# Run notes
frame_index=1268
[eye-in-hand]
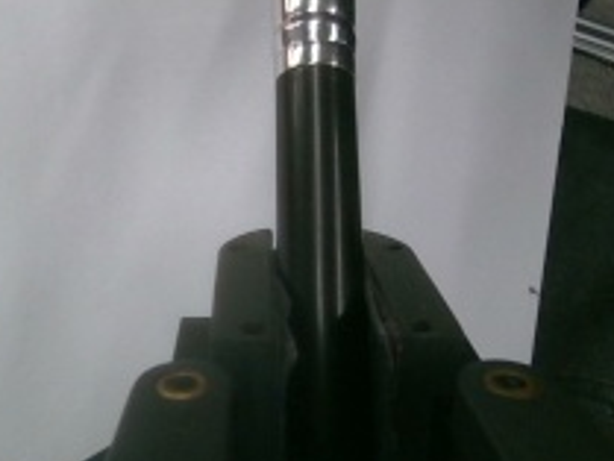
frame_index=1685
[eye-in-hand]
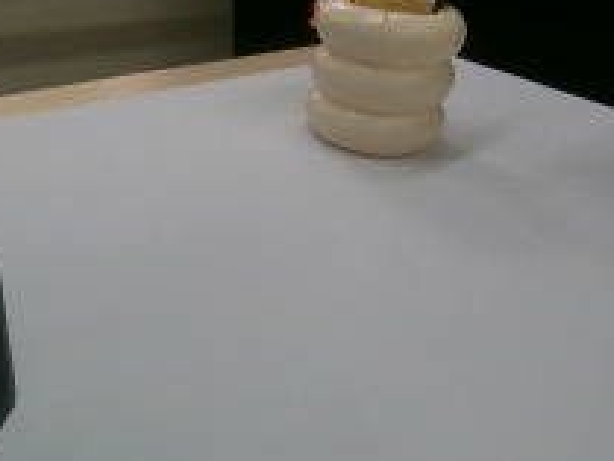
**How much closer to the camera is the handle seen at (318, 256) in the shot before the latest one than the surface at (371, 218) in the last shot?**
29.9 centimeters.

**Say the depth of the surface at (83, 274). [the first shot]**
15.7 centimeters.

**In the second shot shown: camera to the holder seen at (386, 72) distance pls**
43.0 centimeters.

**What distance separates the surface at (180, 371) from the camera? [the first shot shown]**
6.9 centimeters.

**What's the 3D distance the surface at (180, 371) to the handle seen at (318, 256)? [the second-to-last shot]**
2.5 centimeters.

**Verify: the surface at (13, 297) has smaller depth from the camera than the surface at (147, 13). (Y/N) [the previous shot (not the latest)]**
Y.

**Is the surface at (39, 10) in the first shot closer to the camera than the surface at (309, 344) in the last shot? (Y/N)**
Y.

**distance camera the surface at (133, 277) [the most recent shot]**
30.4 centimeters.

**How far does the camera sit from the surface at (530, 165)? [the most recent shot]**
48.0 centimeters.

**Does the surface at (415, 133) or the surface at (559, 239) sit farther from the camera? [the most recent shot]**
The surface at (415, 133).

